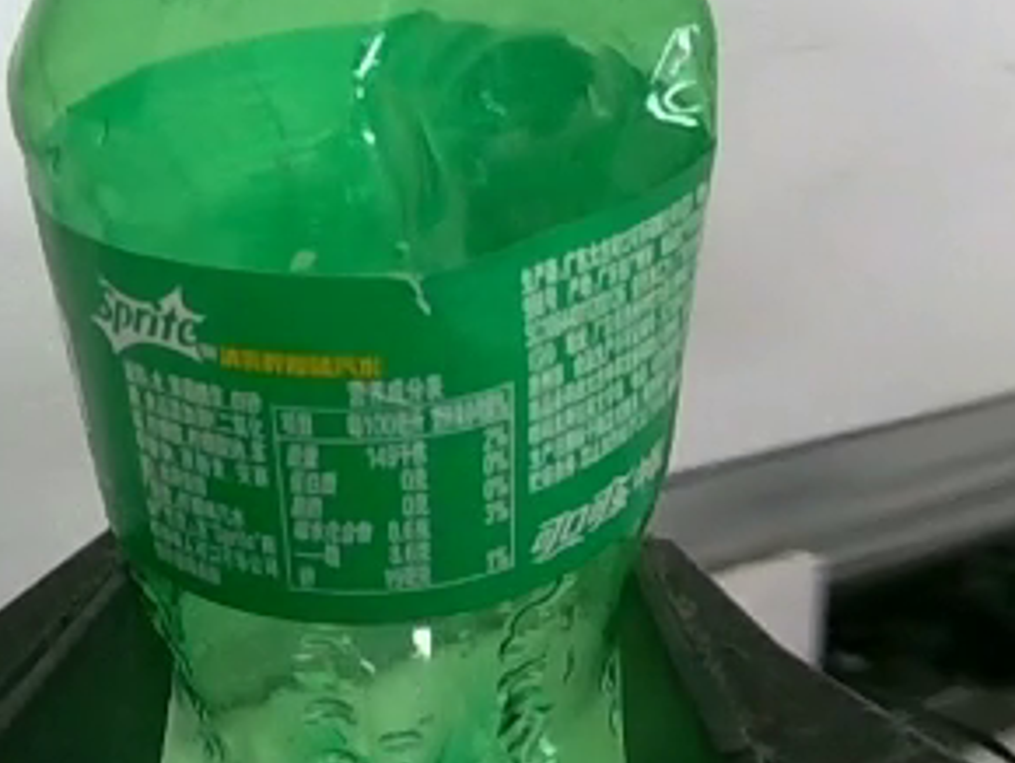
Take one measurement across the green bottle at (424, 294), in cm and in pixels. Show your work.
Real size ≈ 5.0 cm
Edges: (57, 294), (691, 294)
Size in pixels = 691 - 57 = 634 px
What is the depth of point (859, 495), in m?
0.589
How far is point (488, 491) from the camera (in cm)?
10.7
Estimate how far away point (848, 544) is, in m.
0.590
